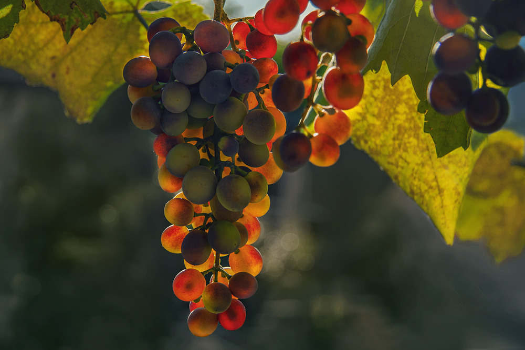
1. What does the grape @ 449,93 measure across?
1.4 cm
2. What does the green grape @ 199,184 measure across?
1.3 cm
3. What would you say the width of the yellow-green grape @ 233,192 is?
1.4 cm
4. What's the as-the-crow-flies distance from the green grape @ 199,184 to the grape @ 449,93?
9.8 cm
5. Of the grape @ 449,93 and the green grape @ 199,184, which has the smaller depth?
The grape
